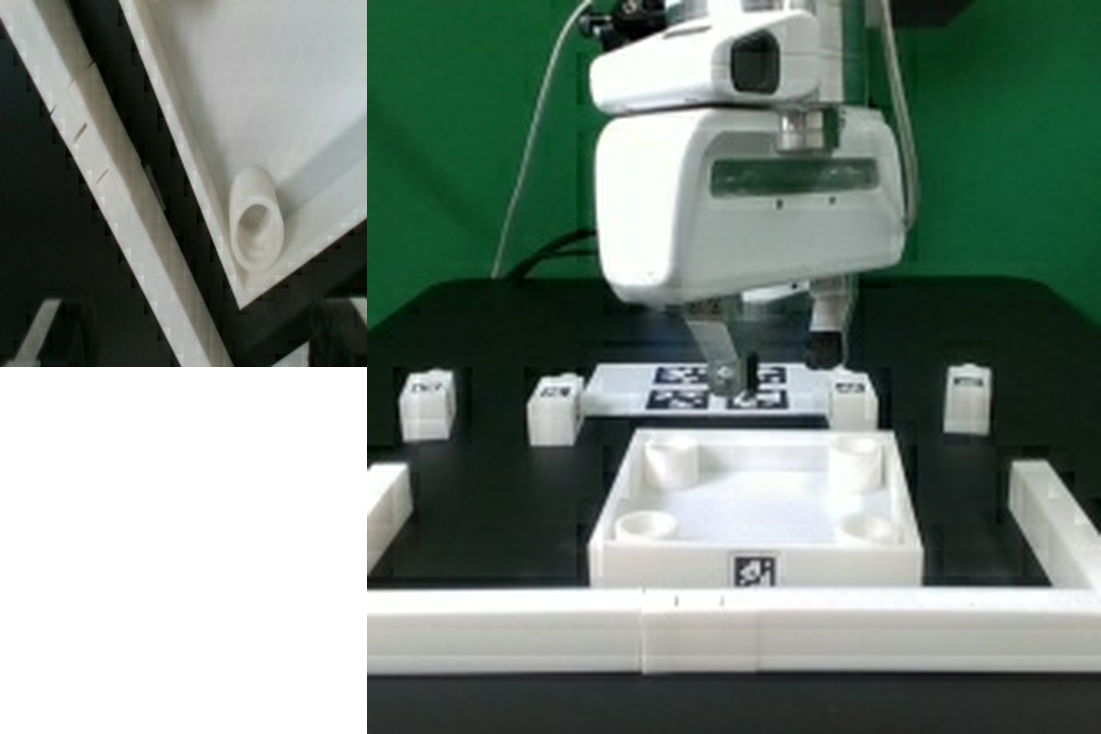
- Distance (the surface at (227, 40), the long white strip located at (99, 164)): 9.2 cm
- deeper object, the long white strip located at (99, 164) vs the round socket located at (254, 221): The round socket
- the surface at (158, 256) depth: 17.8 cm
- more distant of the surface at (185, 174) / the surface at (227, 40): The surface at (185, 174)
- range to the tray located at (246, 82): 16.7 cm
